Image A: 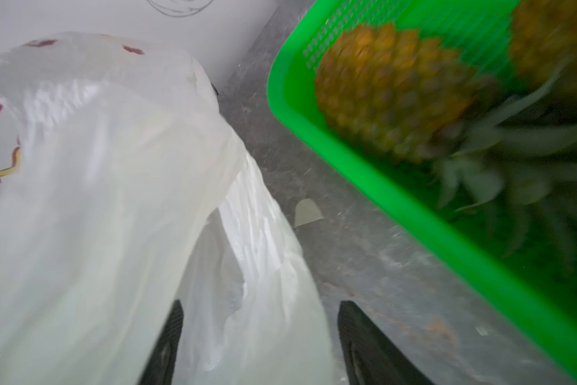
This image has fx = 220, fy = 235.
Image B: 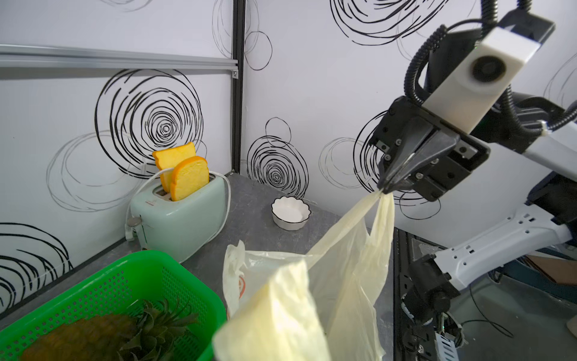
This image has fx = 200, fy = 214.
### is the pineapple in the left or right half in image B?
left

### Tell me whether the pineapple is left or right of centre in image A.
right

